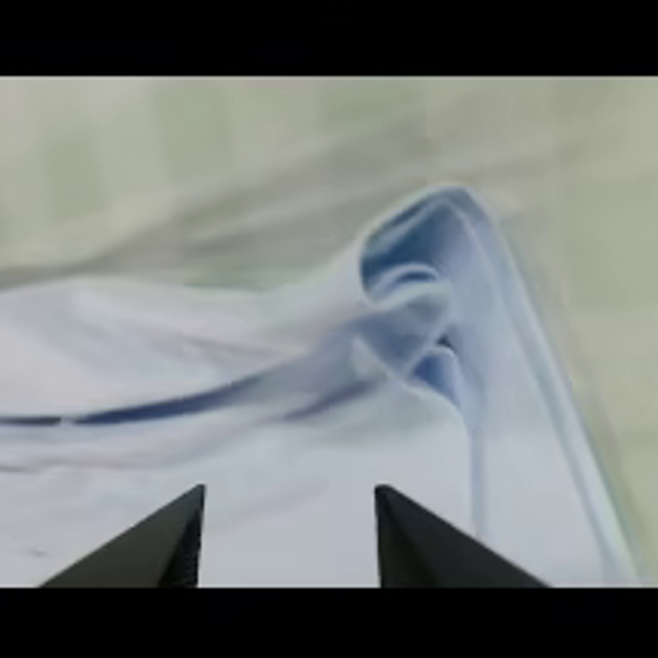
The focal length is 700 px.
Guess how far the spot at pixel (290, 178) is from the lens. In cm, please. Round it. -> 27 cm
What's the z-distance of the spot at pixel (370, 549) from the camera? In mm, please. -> 293 mm
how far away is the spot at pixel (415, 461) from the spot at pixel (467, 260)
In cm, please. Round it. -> 8 cm
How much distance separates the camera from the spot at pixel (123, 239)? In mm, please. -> 328 mm
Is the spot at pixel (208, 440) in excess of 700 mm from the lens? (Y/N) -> N
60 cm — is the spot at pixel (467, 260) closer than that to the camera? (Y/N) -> Y
